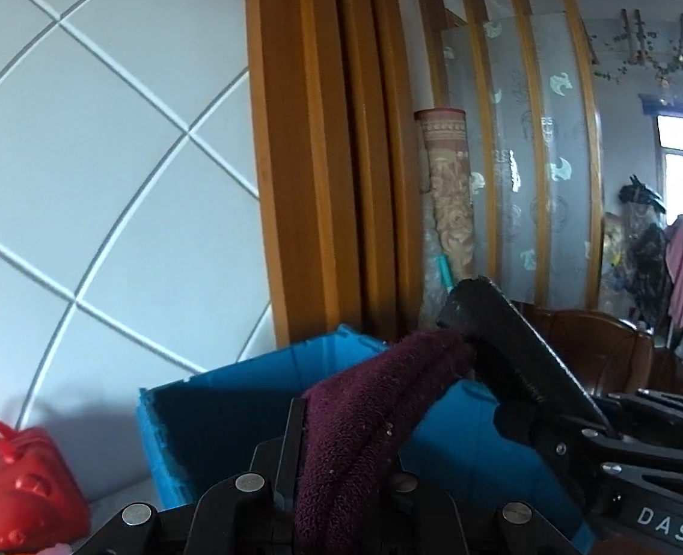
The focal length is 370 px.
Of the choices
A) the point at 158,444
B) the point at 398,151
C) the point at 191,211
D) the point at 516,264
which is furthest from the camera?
the point at 516,264

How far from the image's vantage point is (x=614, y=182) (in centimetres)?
291.6

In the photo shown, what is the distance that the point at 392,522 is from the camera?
0.07 meters

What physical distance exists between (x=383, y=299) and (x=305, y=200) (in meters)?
0.35

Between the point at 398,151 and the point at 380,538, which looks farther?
the point at 398,151

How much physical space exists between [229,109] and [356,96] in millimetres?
315

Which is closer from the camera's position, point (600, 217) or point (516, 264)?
point (600, 217)

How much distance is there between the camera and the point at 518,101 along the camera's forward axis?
3.945 ft

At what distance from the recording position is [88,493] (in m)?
0.58

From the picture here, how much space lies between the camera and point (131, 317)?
0.67 meters

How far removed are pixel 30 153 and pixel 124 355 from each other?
458 mm

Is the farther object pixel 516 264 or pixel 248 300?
pixel 516 264

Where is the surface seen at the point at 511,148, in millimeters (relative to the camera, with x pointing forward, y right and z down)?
(1285, 664, -515)

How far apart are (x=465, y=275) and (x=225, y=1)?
1132 mm

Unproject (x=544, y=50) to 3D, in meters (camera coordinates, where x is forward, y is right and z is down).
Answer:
(1.057, 0.769, -0.879)

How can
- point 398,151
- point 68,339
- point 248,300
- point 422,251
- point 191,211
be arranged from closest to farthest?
1. point 68,339
2. point 191,211
3. point 248,300
4. point 398,151
5. point 422,251

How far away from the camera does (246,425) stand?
2.002 ft

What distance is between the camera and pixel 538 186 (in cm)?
121.4

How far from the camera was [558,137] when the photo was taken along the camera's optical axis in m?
1.13

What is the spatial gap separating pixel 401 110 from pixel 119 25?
2.495ft

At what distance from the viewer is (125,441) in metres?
0.66

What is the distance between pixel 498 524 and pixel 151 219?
0.77 m

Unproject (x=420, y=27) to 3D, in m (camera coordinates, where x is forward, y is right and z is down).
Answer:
(1.286, 0.340, -1.065)
